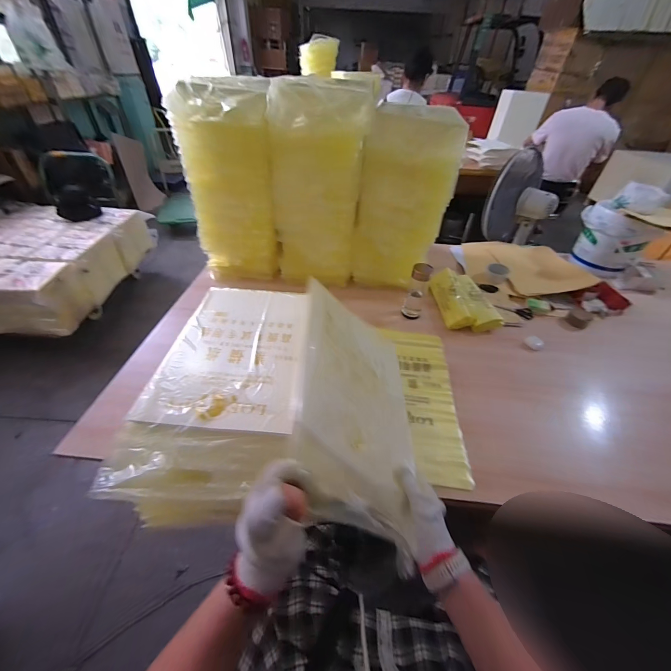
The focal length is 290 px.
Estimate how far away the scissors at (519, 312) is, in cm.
106.0
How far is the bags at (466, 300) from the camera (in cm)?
106.9
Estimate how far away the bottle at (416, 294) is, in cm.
99.4
